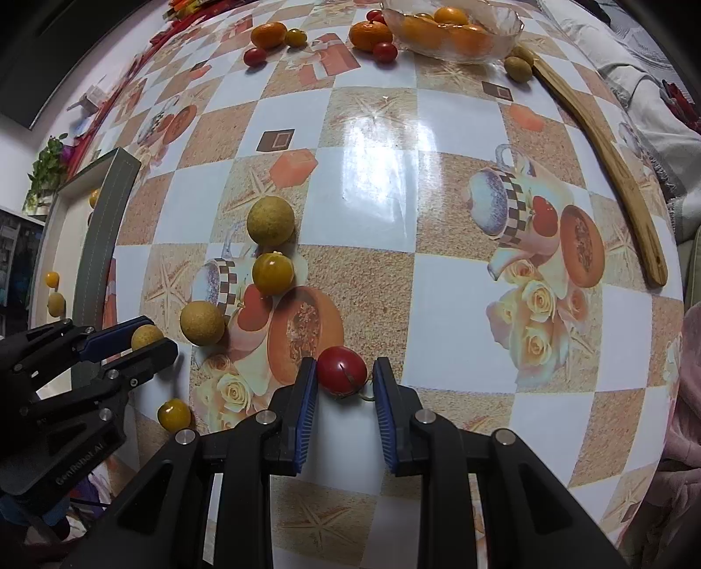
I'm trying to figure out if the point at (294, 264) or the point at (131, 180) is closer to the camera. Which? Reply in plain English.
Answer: Comparing the point at (294, 264) and the point at (131, 180), the smaller distance from the camera belongs to the point at (294, 264).
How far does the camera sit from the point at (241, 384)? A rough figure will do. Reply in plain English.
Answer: The camera is separated from the point at (241, 384) by 14 cm.
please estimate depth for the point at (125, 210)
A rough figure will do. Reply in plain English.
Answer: The camera sees the point at (125, 210) at a depth of 18 cm.
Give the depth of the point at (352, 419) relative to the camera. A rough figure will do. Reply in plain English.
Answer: Relative to the camera, the point at (352, 419) sits at a depth of 13 cm.
